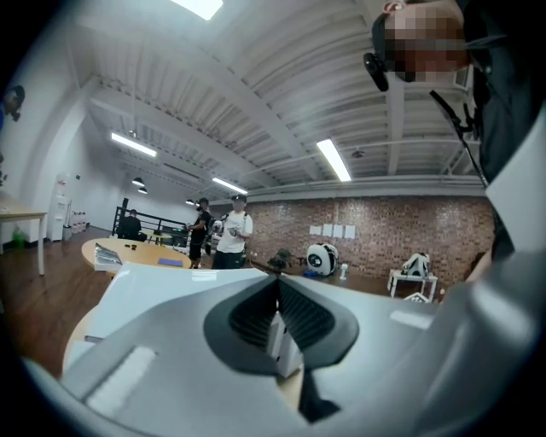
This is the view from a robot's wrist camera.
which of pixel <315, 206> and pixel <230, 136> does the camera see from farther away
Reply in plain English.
Pixel <315, 206> is farther.
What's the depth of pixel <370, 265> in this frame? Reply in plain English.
The camera is 2.22m from pixel <370, 265>.
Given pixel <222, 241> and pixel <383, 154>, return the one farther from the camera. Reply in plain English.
My answer is pixel <383, 154>.
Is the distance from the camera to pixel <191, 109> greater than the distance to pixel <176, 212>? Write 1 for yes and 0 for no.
0
